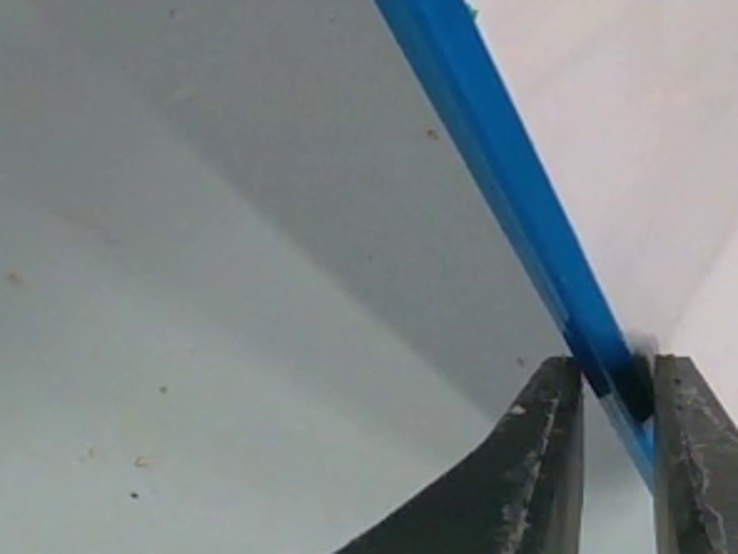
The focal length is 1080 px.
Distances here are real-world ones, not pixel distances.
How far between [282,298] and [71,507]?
0.054 m

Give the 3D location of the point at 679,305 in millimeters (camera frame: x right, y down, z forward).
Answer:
(43, 4, 146)

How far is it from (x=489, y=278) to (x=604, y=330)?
0.103 meters

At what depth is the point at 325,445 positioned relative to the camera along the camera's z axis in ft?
0.730

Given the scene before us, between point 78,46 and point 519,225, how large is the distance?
0.145 metres

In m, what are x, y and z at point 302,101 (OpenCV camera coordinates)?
(-0.013, -0.037, 0.236)

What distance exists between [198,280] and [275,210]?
21 mm

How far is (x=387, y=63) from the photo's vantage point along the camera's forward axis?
0.241 meters

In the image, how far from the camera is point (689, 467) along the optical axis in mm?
97

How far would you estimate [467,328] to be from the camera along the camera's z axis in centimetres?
23.2

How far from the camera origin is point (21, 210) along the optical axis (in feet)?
0.733

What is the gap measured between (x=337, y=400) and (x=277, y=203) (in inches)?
1.67

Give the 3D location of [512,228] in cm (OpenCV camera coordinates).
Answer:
(1.5, -0.5, 11.4)

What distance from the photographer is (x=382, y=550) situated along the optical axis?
85mm

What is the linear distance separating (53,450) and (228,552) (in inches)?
1.44

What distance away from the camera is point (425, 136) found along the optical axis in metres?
0.239

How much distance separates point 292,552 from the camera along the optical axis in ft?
0.714

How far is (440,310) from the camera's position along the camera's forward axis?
0.232 m
